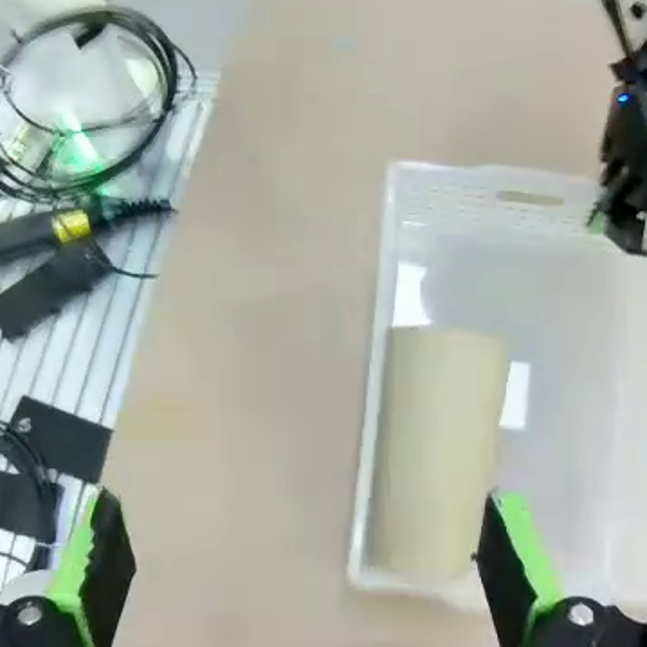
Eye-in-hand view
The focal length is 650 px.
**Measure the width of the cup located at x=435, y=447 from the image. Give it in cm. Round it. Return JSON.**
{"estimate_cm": 7}

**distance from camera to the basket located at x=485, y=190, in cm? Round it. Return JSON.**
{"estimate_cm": 45}

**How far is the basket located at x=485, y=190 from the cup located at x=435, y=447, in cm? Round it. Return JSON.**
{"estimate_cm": 19}

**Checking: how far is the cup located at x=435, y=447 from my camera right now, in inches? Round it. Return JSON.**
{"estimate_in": 15}

